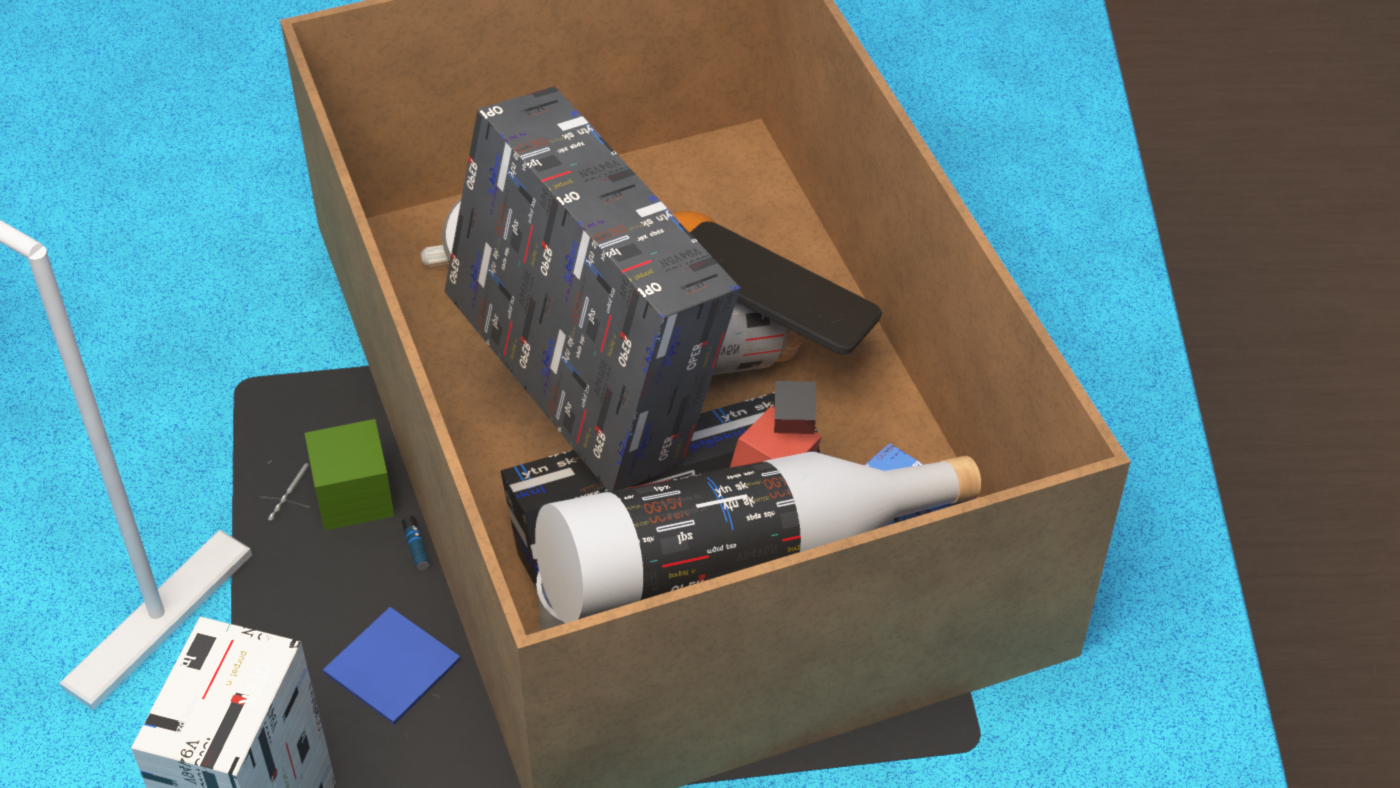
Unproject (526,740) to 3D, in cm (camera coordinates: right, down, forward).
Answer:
(-10.8, 21.5, 131.5)

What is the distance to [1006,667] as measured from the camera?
4.799ft

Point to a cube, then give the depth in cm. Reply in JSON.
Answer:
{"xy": [795, 407], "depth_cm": 142.9}

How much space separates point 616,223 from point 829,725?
369 millimetres

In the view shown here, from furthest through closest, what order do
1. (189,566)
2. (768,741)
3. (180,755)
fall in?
(189,566)
(768,741)
(180,755)

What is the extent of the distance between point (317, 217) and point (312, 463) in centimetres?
29.2

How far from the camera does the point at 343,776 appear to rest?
1.423 meters

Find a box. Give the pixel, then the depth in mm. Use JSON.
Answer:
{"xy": [235, 716], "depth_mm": 1251}

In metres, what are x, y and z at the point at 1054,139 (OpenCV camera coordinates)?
(0.307, -0.220, 1.834)

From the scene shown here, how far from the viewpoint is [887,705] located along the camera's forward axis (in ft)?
4.728

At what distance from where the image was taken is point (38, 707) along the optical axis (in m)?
1.458

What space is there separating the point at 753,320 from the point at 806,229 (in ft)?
0.624

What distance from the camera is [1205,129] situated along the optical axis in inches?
120.05

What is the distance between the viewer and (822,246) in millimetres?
1745

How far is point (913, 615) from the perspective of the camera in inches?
53.75

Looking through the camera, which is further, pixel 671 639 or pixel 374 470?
pixel 374 470

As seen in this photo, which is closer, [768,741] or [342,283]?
[768,741]

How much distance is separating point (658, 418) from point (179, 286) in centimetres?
51.0

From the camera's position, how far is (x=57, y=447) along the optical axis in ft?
5.272
